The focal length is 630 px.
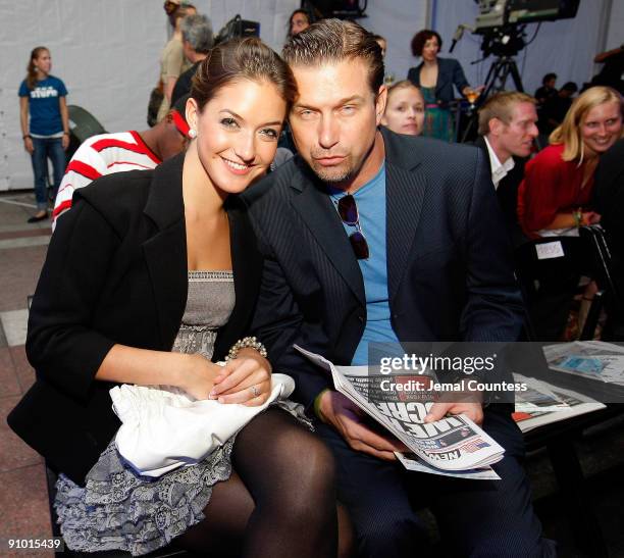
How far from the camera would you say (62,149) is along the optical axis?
7.23 meters

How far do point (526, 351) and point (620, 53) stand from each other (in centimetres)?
754

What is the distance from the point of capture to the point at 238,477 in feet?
5.07

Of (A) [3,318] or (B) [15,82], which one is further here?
(B) [15,82]

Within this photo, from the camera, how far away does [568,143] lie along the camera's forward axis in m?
3.89

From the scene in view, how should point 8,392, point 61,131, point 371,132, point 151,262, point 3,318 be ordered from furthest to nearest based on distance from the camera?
point 61,131 → point 3,318 → point 8,392 → point 371,132 → point 151,262

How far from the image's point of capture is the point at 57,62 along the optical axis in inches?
295

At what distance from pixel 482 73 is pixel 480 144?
684cm

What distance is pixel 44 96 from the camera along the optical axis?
6965mm

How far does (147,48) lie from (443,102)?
12.4 feet

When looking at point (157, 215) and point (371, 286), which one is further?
point (371, 286)

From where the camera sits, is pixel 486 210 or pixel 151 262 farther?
pixel 486 210

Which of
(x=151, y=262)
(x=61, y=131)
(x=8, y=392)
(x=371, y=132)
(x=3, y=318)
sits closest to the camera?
(x=151, y=262)

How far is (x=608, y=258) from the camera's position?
2.82 meters

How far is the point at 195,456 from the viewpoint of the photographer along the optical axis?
56.2 inches

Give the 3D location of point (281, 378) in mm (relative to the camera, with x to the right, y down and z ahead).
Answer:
(-85, 284, 1778)

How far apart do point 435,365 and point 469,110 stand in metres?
6.11

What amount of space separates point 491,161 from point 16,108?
5.93 meters

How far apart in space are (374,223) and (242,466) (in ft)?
2.77

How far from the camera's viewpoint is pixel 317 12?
7.85 m

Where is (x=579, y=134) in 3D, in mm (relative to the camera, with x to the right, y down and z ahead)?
(1660, -898, 3885)

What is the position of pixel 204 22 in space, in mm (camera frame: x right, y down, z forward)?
(-745, -1773, 4340)

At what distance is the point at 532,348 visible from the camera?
7.90 ft
